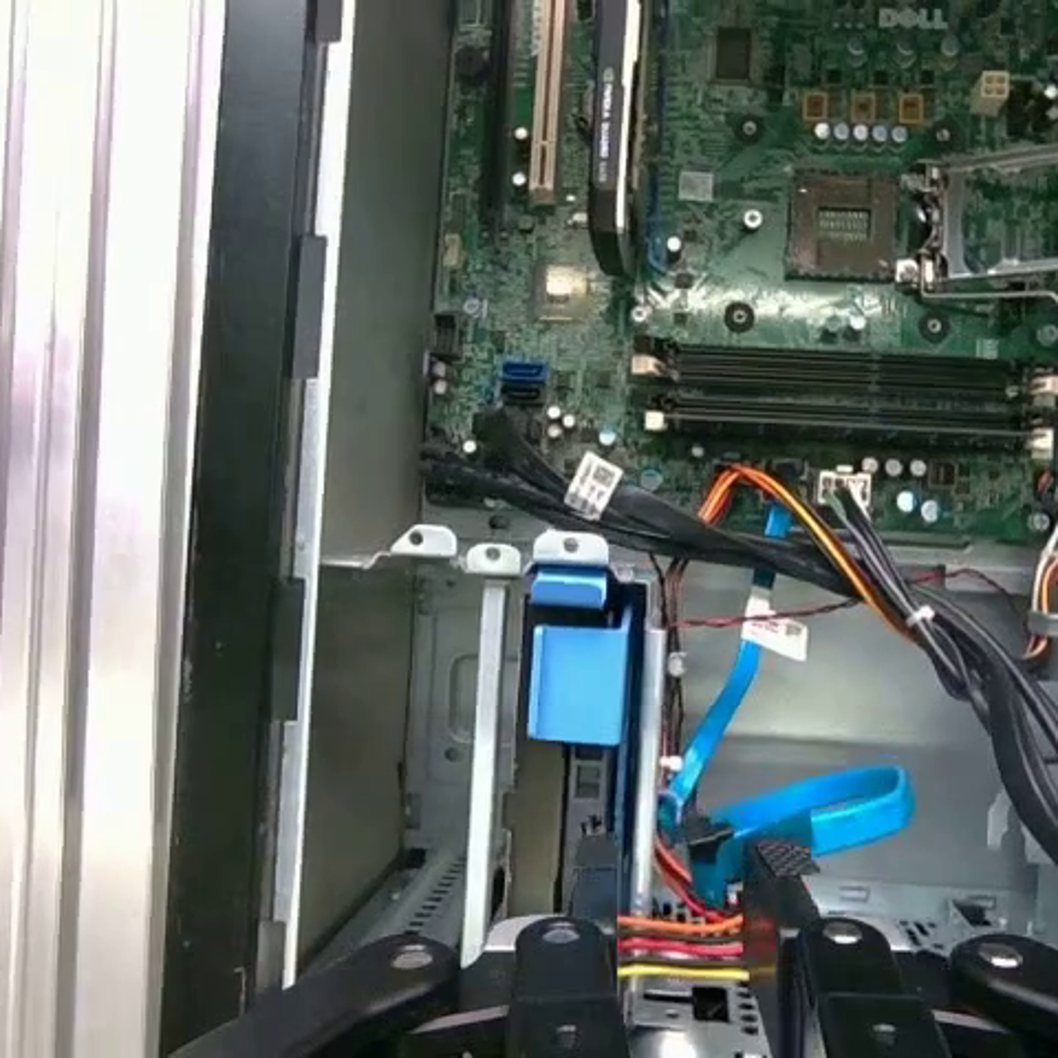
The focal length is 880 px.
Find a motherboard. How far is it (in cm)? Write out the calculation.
Pixel: (715, 208)
Edge pixels: (441, 226), (1039, 274)
Size in pixels = √((1039 - 441)² + (274 - 226)²) = 600 px
Actual size ≈ 22.7 cm
Distance = focal length · actual size / size in pixels = 880 · 22.7 / 600 = 33.3 cm
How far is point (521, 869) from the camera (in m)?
0.20
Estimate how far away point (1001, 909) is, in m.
0.34
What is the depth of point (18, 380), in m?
0.38
